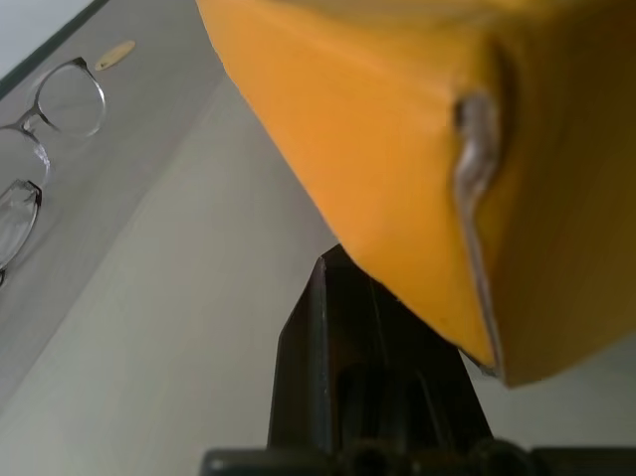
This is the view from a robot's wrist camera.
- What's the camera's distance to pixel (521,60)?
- Depth: 3.7 centimeters.
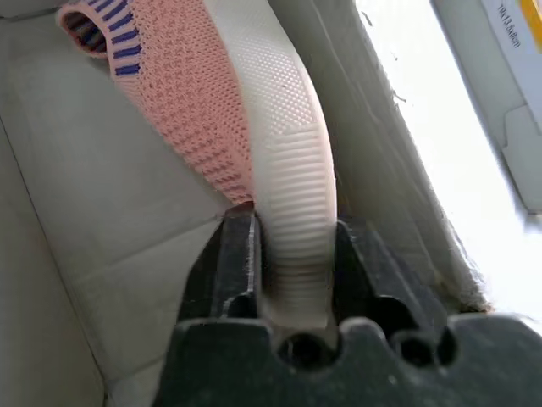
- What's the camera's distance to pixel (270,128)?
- Depth: 8.1 centimeters.
